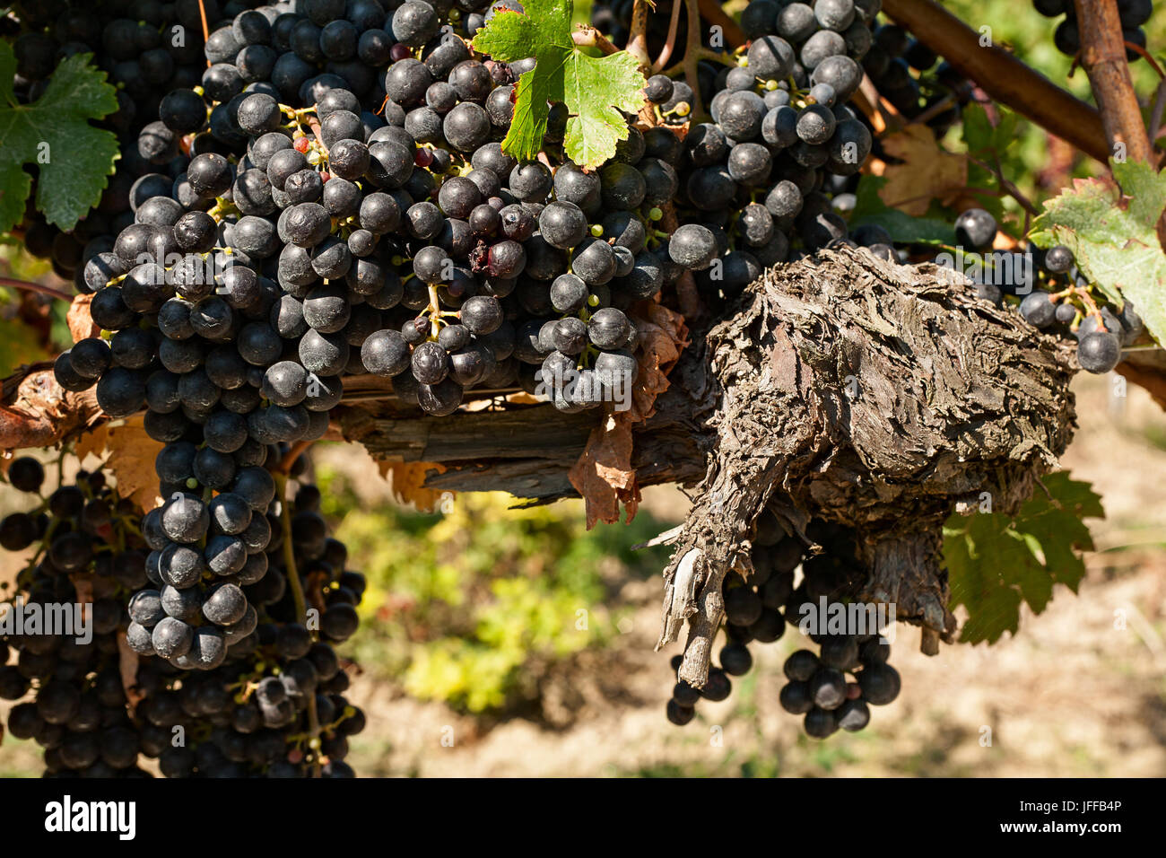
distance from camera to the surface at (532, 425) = 22.7 inches
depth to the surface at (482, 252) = 19.7 inches
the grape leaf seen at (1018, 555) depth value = 26.4 inches
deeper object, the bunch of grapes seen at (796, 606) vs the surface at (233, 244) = The bunch of grapes seen at (796, 606)
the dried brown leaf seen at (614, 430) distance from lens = 21.5 inches
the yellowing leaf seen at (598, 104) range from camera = 19.6 inches
